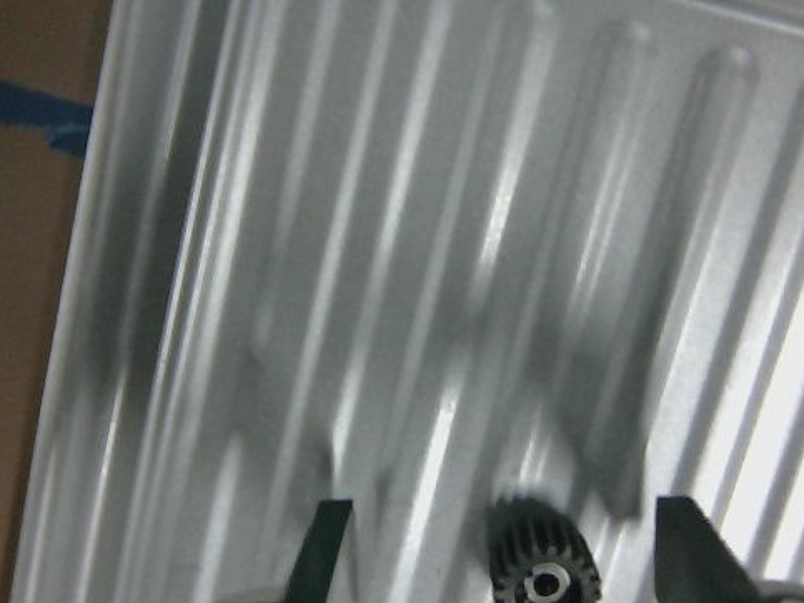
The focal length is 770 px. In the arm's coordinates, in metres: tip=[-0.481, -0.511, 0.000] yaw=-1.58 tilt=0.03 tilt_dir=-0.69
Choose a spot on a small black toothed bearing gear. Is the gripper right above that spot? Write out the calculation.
Small black toothed bearing gear: at (545, 573)
Going straight down, the gripper lands at: (503, 537)
Gap right in the picture: about 0.008 m
Gap up in the picture: about -0.005 m
Picture right, in the arm's axes = (cos(yaw), sin(yaw)) = (cos(-1.58), sin(-1.58)) = (-0.009, -1.000)
Picture up, in the arm's axes = (-sin(yaw), cos(yaw)) = (1.000, -0.009)
Move = gap right * picture right + gap up * picture up = 0.008 * (-0.009, -1.000) + (-0.005) * (1.000, -0.009) = (-0.005, -0.008) m
Goal = tip + move = (-0.481, -0.511) + (-0.005, -0.008) = (-0.486, -0.519) m
Length of the move = sqrt((-0.005)^2 + (-0.008)^2) = 0.009 m
Lined up (within 0.02 m)? 0.009 < 0.02, so yes
